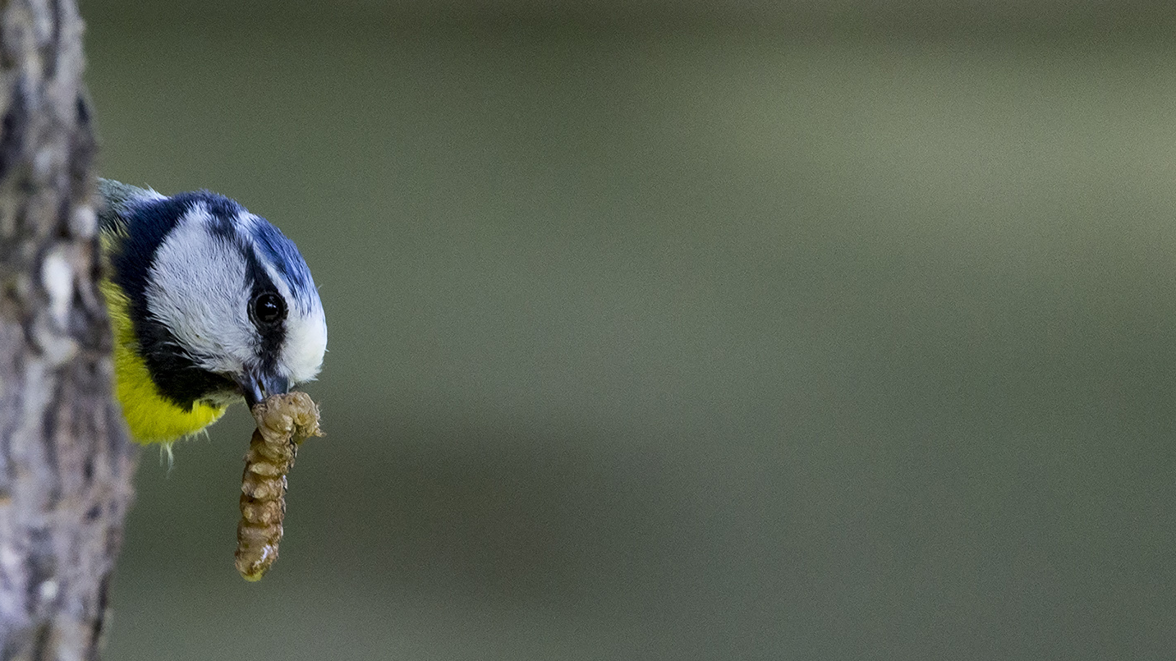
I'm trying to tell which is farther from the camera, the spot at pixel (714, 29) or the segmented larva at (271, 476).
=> The spot at pixel (714, 29) sits farther back.
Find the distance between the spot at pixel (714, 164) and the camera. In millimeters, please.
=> Roughly 250 mm.
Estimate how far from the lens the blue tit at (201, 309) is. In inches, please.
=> It's 8.3 in away.
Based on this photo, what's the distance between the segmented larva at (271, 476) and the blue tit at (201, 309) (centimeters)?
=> Estimated: 4.3 cm.
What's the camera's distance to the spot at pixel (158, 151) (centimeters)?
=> Looks like 25.4 cm.
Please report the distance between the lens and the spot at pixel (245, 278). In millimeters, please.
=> Somewhere near 213 mm.
